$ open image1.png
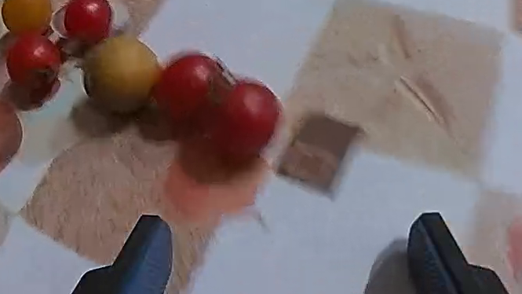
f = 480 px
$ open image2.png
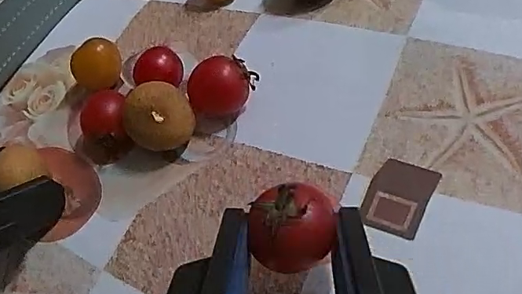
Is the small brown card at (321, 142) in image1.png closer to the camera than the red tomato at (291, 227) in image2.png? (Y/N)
N.
